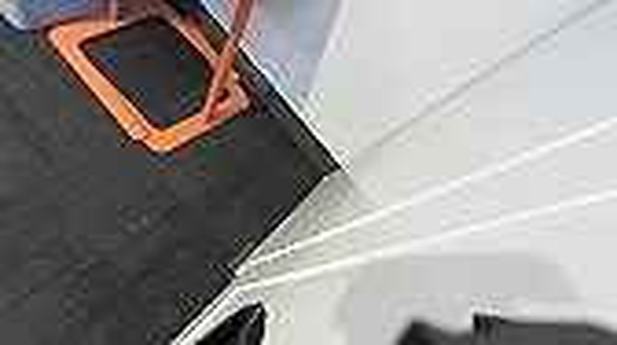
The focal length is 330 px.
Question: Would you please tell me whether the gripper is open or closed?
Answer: The gripper appears to be open, with a gap between the dark parts at the bottom edge.

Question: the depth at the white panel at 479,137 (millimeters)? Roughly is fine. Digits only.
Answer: 490

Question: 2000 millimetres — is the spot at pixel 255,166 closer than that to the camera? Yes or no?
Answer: Yes.

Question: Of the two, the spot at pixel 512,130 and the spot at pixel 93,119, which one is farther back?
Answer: spot at pixel 93,119

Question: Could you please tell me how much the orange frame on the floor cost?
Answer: I'm afraid the photo can't tell me what the orange frame cost.

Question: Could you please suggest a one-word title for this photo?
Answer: Corner

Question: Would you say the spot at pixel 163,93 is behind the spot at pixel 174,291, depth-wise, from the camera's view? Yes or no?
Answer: Yes.

